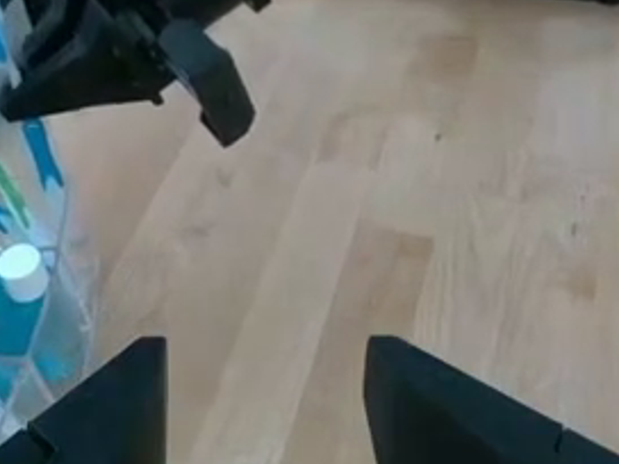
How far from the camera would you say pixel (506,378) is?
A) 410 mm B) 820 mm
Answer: A) 410 mm
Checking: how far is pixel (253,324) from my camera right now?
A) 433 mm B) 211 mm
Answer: A) 433 mm
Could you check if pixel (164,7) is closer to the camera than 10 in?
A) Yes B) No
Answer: B) No
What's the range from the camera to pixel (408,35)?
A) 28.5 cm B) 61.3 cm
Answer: B) 61.3 cm
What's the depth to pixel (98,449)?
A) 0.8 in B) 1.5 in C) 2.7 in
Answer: C) 2.7 in
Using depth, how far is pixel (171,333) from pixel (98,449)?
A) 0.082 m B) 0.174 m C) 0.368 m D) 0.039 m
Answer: C) 0.368 m
